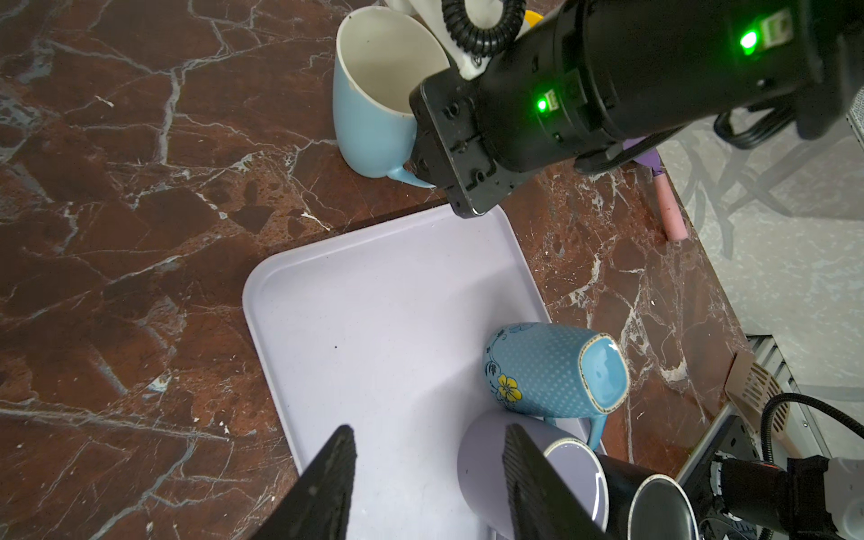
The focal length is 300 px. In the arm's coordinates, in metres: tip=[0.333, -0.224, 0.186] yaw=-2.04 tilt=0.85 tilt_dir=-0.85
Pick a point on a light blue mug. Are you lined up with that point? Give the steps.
Light blue mug: at (388, 51)
Going straight down, the gripper lands at: (344, 400)
Offset right in the image ≈ 0.002 m
Offset up in the image ≈ 0.248 m
Image right, in the arm's axes = (cos(yaw), sin(yaw)) = (cos(-2.04), sin(-2.04)) = (-0.452, -0.892)
Image up, in the arm's axes = (-sin(yaw), cos(yaw)) = (0.892, -0.452)
Move = offset right × image right + offset up × image up = 0.002 × (-0.452, -0.892) + 0.248 × (0.892, -0.452) = (0.220, -0.114) m
Target = tip + move = (0.333, -0.224) + (0.220, -0.114) = (0.553, -0.338) m
Length of the move = √(0.220² + (-0.114)²) = 0.248 m
Lined up (within 0.02 m)? 0.248 ≥ 0.02, so no
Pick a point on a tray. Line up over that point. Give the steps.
Tray: at (376, 308)
Going straight down, the gripper lands at: (344, 400)
Offset right in the image ≈ 0.023 m
Offset up in the image ≈ 0.072 m
Image right, in the arm's axes = (cos(yaw), sin(yaw)) = (cos(-2.04), sin(-2.04)) = (-0.452, -0.892)
Image up, in the arm's axes = (-sin(yaw), cos(yaw)) = (0.892, -0.452)
Move = offset right × image right + offset up × image up = 0.023 × (-0.452, -0.892) + 0.072 × (0.892, -0.452) = (0.054, -0.053) m
Target = tip + move = (0.333, -0.224) + (0.054, -0.053) = (0.387, -0.277) m
Length of the move = √(0.054² + (-0.053)²) = 0.076 m
Lined up before moving (within 0.02 m)? 0.076 ≥ 0.02, so no
